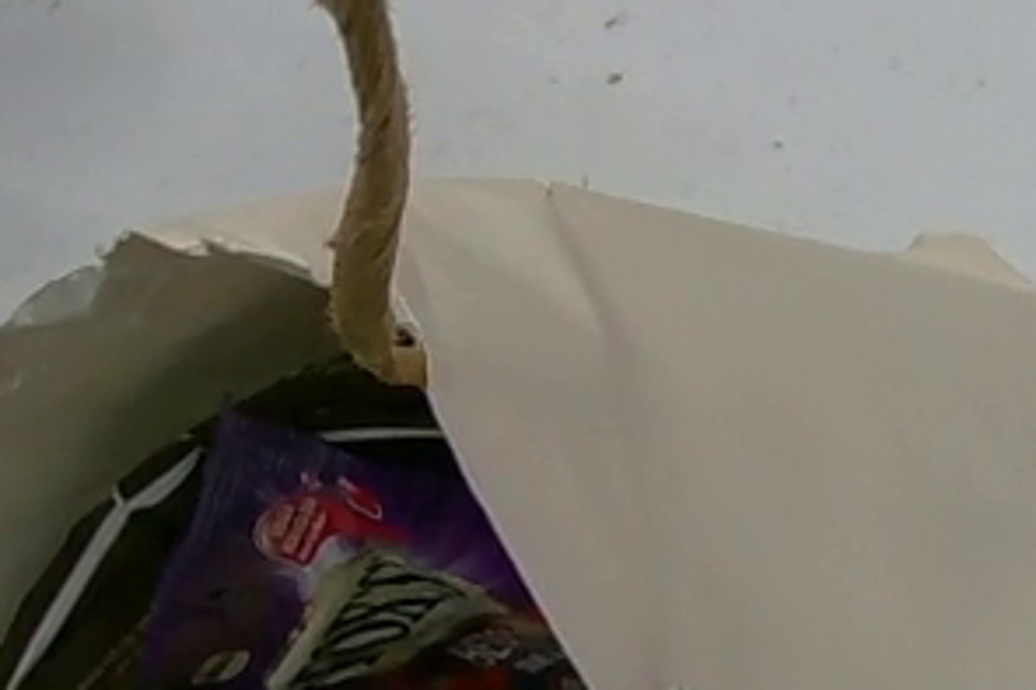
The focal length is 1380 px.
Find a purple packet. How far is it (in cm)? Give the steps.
Location: (327, 565)
Endpoints: (173, 553), (460, 631)
Size in the image = √((460 - 173)² + (631 - 553)²) = 297 px
True size ≈ 5.4 cm
Depth = focal length × true size / size in the image = 1380 × 5.4 / 297 = 25.1 cm
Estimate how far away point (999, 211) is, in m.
0.490
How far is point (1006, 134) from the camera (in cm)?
50.0
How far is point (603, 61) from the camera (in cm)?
53.2
